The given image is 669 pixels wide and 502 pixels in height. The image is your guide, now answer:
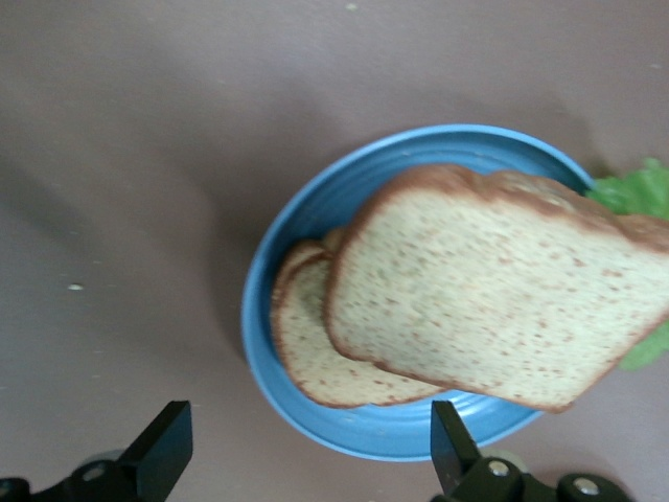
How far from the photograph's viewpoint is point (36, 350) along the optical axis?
223mm

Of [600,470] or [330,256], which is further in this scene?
[600,470]

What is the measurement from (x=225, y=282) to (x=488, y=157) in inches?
5.87

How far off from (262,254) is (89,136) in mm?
94

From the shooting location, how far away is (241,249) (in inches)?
8.34

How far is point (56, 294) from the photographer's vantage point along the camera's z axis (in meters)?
0.210

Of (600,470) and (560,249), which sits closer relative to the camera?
(560,249)

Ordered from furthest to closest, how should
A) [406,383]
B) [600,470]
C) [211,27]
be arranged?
[600,470], [406,383], [211,27]

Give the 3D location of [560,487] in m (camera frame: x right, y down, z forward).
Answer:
(0.053, 0.056, 0.096)

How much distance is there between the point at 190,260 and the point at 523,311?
6.28 inches

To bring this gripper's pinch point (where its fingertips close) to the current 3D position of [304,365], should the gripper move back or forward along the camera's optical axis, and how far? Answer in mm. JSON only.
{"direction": "forward", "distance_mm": 48}

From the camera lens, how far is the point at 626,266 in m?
0.145

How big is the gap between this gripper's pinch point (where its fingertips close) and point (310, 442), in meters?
0.125

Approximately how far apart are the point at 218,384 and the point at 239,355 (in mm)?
25

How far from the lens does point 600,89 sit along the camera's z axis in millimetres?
197

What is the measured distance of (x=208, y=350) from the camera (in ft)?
0.771

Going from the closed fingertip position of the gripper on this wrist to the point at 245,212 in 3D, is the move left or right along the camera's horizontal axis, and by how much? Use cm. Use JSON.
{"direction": "left", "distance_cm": 3.6}

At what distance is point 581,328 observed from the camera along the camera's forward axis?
0.159m

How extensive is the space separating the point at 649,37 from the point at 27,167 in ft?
0.969

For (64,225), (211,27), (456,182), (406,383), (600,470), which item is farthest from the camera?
(600,470)

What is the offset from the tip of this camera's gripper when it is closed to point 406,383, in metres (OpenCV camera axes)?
(0.049, 0.010, 0.065)

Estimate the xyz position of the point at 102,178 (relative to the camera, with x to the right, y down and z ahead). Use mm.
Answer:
(-111, -36, 189)

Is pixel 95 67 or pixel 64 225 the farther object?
pixel 64 225

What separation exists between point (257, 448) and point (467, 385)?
0.160m

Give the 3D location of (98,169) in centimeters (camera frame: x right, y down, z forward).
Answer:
(-11.1, -4.0, 18.7)

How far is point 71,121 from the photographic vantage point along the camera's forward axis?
0.584ft

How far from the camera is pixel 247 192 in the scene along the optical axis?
0.200m
